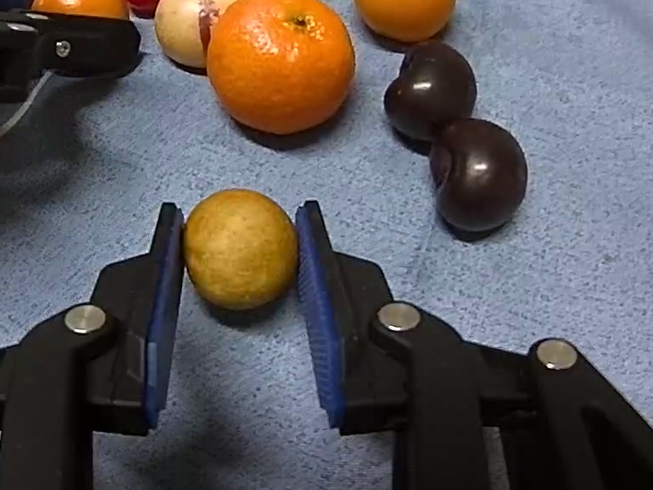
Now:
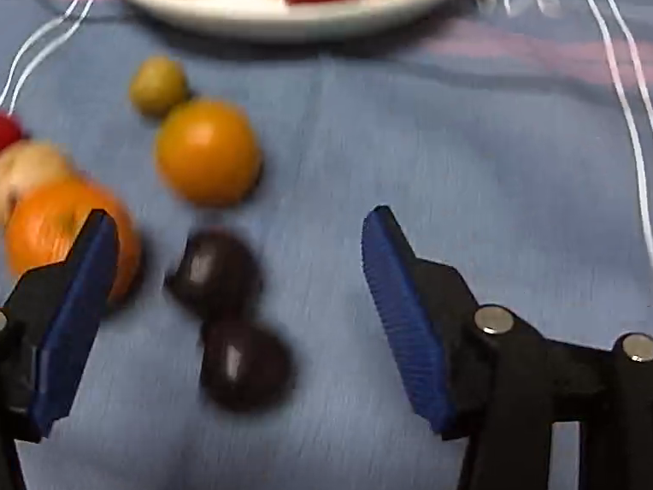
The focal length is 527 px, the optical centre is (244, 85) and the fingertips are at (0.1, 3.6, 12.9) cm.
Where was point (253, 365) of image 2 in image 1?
[501, 166]
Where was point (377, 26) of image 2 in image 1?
out of view
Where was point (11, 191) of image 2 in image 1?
[203, 6]
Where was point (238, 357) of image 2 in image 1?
[484, 156]
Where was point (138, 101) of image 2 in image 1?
out of view
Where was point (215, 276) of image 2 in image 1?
[442, 87]
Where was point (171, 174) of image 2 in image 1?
[369, 8]
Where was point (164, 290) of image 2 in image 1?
[384, 102]
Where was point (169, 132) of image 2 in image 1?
out of view
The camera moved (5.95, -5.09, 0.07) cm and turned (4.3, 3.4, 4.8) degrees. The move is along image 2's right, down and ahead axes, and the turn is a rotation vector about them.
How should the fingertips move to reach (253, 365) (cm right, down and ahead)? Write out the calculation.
In image 1: (501, 166)
Lens distortion: too large to triangulate
Depth ~ 12.6 cm
Right of the camera ~ 0.2 cm
Down from the camera ~ 7.5 cm
Offset = (right, down, depth) - fingertips = (0.2, 7.5, 12.6) - (0.1, 3.6, 12.9) = (0.1, 3.9, -0.3) cm
Would the fingertips close on that exact spot? no
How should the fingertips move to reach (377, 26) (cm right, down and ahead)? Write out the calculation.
In image 1: out of view, so can't triangulate
Depth ~ 23.3 cm
Right of the camera ~ 6.1 cm
Down from the camera ~ -2.7 cm
Offset = (right, down, depth) - fingertips = (6.1, -2.7, 23.3) - (0.1, 3.6, 12.9) = (6.0, -6.3, 10.4) cm
Would the fingertips close on that exact spot? no
